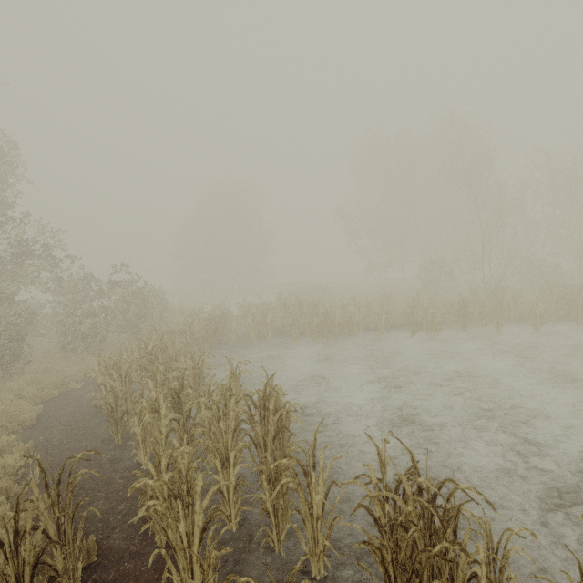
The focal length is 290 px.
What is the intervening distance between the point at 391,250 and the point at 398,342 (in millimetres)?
21845

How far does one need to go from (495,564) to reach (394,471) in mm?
2739

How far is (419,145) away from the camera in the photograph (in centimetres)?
3222

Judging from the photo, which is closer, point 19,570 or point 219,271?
point 19,570

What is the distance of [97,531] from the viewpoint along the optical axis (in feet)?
14.9

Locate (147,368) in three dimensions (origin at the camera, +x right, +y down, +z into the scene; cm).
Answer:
(-477, 254, 963)

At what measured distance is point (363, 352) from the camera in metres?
12.1

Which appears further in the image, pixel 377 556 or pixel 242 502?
pixel 242 502

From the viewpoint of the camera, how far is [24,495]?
5523 millimetres

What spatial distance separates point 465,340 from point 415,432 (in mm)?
7726

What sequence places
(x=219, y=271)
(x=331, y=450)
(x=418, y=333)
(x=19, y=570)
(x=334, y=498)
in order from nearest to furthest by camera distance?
(x=19, y=570)
(x=334, y=498)
(x=331, y=450)
(x=418, y=333)
(x=219, y=271)

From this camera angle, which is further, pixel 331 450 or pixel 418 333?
pixel 418 333

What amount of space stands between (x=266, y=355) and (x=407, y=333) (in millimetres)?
6948

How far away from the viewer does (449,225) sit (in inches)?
1277

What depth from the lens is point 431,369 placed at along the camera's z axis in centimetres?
981

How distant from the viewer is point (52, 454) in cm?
682

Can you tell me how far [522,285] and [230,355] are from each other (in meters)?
24.0

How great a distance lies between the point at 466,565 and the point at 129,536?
4570 millimetres

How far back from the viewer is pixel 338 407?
7828 millimetres

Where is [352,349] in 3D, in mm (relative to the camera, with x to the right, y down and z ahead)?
(2685, 2525, 12727)

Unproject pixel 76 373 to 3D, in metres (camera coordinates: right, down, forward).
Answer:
(-9.35, 3.56, 12.71)

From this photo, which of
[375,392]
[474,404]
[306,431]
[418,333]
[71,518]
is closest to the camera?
[71,518]

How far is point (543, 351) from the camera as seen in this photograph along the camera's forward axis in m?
10.5
